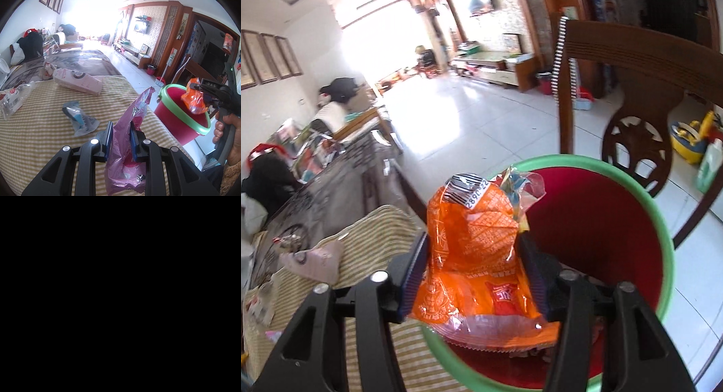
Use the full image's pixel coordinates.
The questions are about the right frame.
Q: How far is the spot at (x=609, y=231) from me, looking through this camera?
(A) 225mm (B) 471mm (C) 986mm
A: A
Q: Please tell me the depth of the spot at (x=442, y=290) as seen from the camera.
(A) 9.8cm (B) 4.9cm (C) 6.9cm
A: A
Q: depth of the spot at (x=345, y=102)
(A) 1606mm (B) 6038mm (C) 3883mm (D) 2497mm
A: D
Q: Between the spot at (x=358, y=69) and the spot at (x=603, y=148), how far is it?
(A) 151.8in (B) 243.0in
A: A
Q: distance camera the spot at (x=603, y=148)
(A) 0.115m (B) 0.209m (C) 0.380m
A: C
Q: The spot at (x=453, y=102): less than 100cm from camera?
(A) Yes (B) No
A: B
